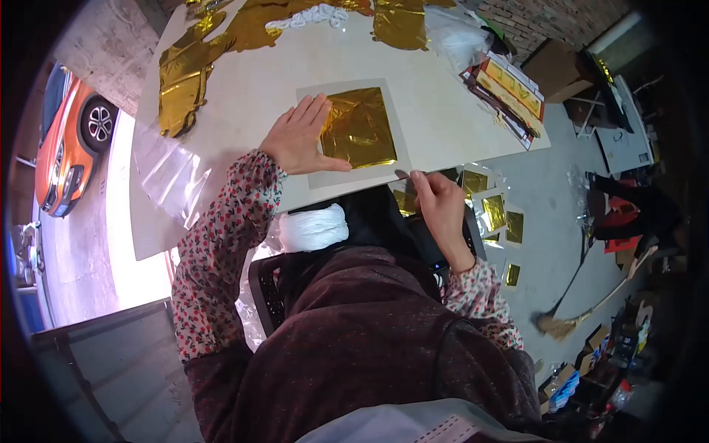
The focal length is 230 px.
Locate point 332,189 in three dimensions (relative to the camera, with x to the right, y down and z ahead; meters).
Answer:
(-0.038, -0.045, 0.334)

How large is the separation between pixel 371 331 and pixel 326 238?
0.286 metres

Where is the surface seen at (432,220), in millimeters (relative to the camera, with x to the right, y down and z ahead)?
(108, 1, 317)

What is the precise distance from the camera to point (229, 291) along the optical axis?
264 millimetres

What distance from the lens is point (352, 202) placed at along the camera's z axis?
21.13 inches

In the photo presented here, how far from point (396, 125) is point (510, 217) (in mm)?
844

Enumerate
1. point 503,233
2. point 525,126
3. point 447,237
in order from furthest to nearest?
point 503,233
point 525,126
point 447,237

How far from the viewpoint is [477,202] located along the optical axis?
2.822ft

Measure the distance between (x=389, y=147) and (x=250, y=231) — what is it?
24.4 centimetres

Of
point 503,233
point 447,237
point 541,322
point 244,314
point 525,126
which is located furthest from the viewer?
point 541,322

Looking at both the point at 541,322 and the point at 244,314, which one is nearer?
the point at 244,314

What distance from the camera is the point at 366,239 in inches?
20.41

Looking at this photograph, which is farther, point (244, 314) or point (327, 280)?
point (244, 314)

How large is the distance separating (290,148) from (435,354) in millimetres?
306

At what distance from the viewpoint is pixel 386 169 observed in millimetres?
349

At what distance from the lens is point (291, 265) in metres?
0.521

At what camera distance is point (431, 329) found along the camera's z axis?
24.0 cm

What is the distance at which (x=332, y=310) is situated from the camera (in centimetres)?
29.0

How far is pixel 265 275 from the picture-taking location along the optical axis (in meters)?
0.482

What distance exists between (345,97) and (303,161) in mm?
146

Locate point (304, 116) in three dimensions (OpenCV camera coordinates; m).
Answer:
(-0.086, -0.164, 0.324)

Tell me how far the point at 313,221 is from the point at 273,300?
0.684 ft
